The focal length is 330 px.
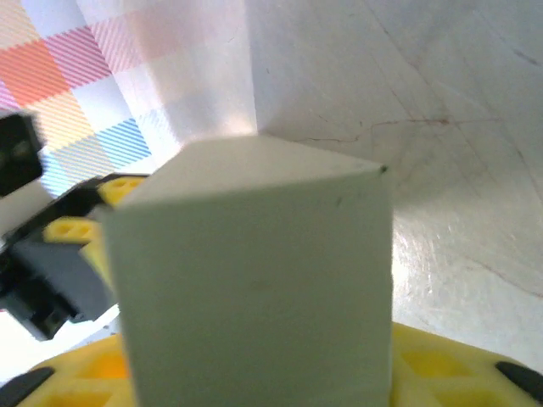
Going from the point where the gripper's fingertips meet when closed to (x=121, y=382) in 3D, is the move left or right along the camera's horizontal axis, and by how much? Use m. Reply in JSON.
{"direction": "left", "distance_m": 0.028}

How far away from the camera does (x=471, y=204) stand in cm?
9.3

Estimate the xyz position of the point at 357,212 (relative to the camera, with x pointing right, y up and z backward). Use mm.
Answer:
(15, -1, -54)

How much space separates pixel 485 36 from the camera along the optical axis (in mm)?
70

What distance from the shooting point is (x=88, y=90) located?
0.629m

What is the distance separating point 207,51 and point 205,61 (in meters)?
0.010

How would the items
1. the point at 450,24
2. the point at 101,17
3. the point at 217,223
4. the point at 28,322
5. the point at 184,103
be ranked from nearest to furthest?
the point at 217,223 → the point at 450,24 → the point at 28,322 → the point at 184,103 → the point at 101,17

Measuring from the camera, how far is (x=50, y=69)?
58.7 cm

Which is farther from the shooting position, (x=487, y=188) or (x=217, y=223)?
(x=487, y=188)

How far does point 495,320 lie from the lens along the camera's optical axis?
4.18 inches

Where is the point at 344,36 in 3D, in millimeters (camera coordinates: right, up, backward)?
(24, 52, -102)

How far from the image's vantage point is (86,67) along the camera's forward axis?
61.4 centimetres

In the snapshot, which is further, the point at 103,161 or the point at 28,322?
the point at 103,161

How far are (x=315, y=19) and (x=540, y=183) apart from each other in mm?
80

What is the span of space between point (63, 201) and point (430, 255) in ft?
0.711

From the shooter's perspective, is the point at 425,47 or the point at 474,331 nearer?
the point at 425,47

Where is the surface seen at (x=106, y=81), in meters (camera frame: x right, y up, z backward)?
(-0.311, 0.238, -0.639)

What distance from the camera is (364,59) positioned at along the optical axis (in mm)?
100

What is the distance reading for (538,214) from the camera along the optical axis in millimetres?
79

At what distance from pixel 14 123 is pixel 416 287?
0.232 m

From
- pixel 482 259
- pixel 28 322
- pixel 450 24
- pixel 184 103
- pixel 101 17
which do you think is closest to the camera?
pixel 450 24

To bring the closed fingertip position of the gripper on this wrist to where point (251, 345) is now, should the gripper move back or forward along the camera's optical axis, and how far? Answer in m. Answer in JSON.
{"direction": "back", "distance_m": 0.036}

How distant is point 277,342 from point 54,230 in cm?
17.0

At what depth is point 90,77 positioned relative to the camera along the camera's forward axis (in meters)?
0.623

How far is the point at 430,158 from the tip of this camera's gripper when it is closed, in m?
0.067

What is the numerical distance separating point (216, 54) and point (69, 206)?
0.451ft

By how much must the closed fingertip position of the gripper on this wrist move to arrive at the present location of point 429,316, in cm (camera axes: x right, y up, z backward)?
(6.5, -1.1, -4.3)
